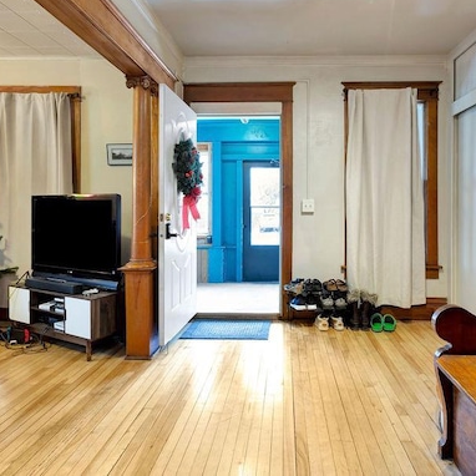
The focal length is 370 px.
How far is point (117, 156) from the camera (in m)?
3.60
